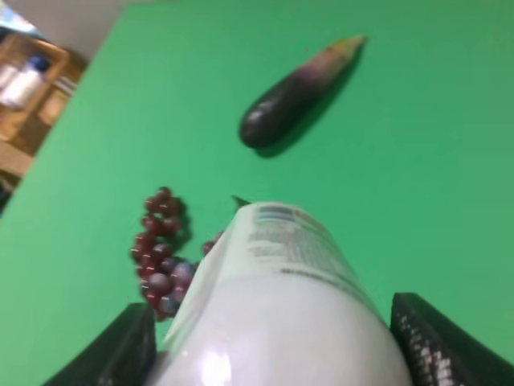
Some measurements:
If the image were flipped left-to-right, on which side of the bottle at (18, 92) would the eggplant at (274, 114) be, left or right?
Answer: left
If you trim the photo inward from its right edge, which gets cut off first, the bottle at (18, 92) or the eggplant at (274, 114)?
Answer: the eggplant
